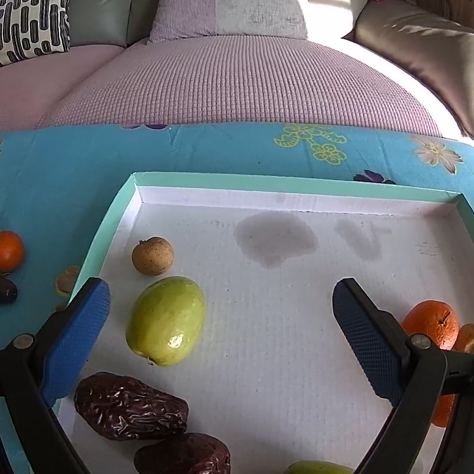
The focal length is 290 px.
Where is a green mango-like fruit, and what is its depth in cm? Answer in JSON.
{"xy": [167, 320], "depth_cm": 12.9}
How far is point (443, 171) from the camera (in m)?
0.260
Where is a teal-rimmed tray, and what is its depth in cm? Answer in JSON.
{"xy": [339, 185], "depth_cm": 20.9}
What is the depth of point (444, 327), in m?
0.116
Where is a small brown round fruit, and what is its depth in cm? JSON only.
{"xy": [152, 255], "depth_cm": 17.5}
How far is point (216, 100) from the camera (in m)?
0.373
